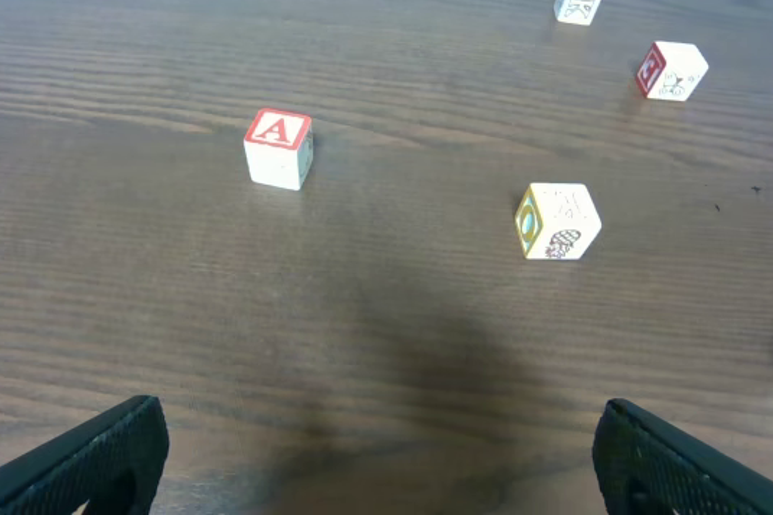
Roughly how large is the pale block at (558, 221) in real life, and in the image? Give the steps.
Real size ≈ 4.3 cm
Opposite edges: (515, 221), (599, 221)
Apparent size = 599 - 515 = 84 px
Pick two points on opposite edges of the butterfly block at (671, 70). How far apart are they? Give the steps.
Real size ≈ 3.9 cm
Opposite edges: (669, 100), (674, 44)
Apparent size = sqrt((674 - 669)^2 + (100 - 44)^2) = 56 px
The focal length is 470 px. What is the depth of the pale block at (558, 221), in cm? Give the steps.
Distance from the camera = focal length * real size / apparent size = 470 * 4.3 / 84 = 24.1 cm
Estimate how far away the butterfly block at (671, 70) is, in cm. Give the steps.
Distance from the camera = focal length * real size / apparent size = 470 * 3.9 / 56 = 32.7 cm
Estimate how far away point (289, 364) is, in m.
0.210
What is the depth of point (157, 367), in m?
0.205
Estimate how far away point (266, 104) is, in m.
0.314
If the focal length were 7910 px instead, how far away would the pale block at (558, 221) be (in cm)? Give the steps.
Distance from the camera = focal length * real size / apparent size = 7910 * 4.3 / 84 = 404.9 cm
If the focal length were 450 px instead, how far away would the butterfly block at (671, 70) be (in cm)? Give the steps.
Distance from the camera = focal length * real size / apparent size = 450 * 3.9 / 56 = 31.3 cm
